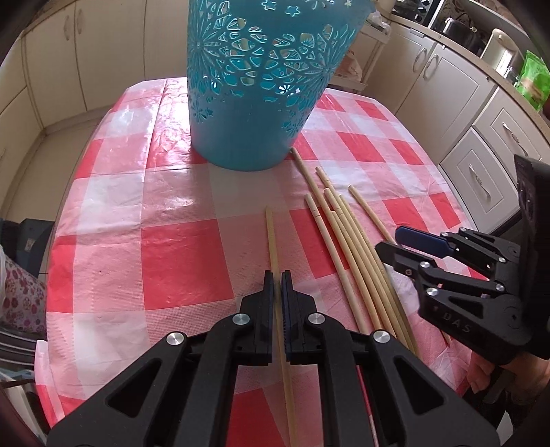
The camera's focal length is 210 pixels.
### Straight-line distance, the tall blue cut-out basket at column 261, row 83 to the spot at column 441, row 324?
16.9 centimetres

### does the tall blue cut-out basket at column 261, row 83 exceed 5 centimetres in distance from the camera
yes

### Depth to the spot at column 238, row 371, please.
9.6 centimetres

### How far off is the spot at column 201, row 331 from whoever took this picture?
10.3 centimetres

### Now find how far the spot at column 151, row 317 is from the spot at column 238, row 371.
5.8 centimetres

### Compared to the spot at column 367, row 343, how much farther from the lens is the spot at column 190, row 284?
5.0 centimetres

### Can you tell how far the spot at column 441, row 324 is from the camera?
7.8 centimetres

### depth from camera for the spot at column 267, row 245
14.3 centimetres

